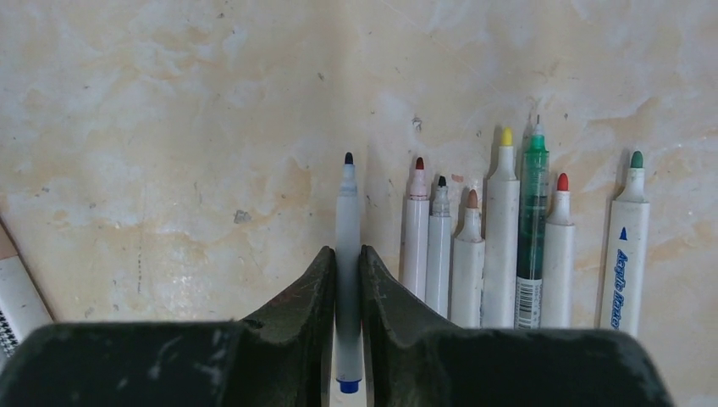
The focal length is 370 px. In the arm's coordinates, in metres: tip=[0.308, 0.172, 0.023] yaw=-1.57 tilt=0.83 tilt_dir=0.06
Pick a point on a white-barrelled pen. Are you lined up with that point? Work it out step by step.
White-barrelled pen: at (347, 248)
Spot straight below the gripper: (349, 256)
Offset right in the picture: about 0.001 m
Offset up in the picture: about 0.006 m
Picture right, in the arm's axes = (cos(yaw), sin(yaw)) = (cos(-1.57), sin(-1.57)) = (0.001, -1.000)
Picture up, in the arm's axes = (-sin(yaw), cos(yaw)) = (1.000, 0.001)
Move = offset right * picture right + offset up * picture up = 0.001 * (0.001, -1.000) + 0.006 * (1.000, 0.001) = (0.006, -0.001) m
Target = tip + move = (0.308, 0.172) + (0.006, -0.001) = (0.314, 0.171) m
Distance to move = sqrt(0.006^2 + (-0.001)^2) = 0.006 m
Lined up (within 0.02 m)? 0.006 < 0.02, so yes
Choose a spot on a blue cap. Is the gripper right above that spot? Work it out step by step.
Blue cap: at (347, 386)
Spot straight below the gripper: (349, 256)
Offset right in the picture: about 0.001 m
Offset up in the picture: about -0.044 m
Picture right, in the arm's axes = (cos(yaw), sin(yaw)) = (cos(-1.57), sin(-1.57)) = (0.001, -1.000)
Picture up, in the arm's axes = (-sin(yaw), cos(yaw)) = (1.000, 0.001)
Move = offset right * picture right + offset up * picture up = 0.001 * (0.001, -1.000) + (-0.044) * (1.000, 0.001) = (-0.044, -0.001) m
Target = tip + move = (0.308, 0.172) + (-0.044, -0.001) = (0.264, 0.171) m
Distance to move = sqrt((-0.044)^2 + (-0.001)^2) = 0.044 m
Lined up (within 0.02 m)? 0.044 >= 0.02, so no
